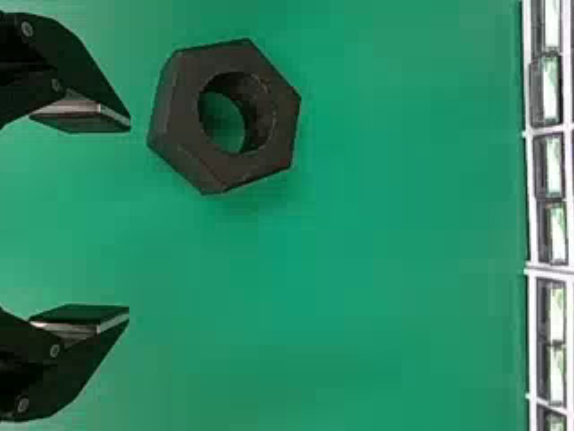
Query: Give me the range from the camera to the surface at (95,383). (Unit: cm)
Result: approximately 24.8 centimeters
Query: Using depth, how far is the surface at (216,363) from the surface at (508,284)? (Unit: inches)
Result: approximately 14.4 inches
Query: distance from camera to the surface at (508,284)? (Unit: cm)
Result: approximately 46.0 centimeters
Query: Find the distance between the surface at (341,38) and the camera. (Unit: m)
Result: approximately 0.337 meters
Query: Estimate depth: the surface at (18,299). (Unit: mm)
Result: approximately 230 millimeters
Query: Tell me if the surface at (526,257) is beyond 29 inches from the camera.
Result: no
